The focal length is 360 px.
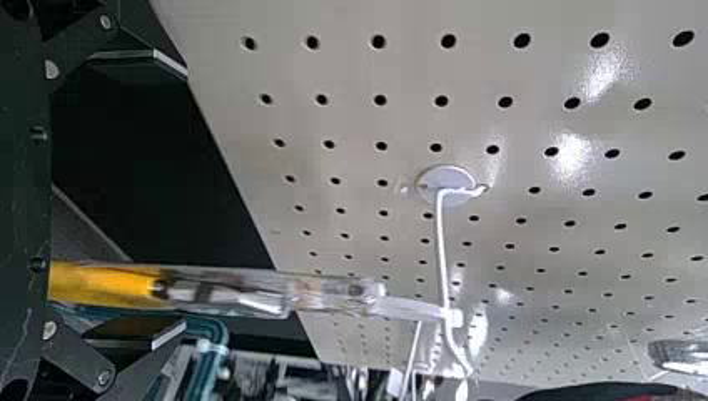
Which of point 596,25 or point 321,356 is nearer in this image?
point 596,25

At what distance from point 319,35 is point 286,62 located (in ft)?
0.071

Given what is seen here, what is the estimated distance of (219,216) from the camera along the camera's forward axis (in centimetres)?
31.0

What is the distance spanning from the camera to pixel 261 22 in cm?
15.5

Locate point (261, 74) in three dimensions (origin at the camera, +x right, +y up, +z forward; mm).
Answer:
(-45, 60, 174)

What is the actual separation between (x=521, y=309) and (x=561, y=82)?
9.02 inches

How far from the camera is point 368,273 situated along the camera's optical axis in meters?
0.307

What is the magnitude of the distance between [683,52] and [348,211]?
0.596 ft

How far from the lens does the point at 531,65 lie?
0.152 m

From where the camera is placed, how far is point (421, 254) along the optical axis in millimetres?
273

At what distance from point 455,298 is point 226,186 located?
0.707 ft

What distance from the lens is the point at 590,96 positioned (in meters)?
0.158

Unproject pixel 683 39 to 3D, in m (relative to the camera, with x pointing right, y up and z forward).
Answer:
(0.127, 0.062, 0.138)

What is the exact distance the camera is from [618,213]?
210 millimetres

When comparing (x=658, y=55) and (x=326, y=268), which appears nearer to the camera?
(x=658, y=55)

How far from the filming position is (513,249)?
0.252 m

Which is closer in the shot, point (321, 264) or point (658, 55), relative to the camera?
point (658, 55)
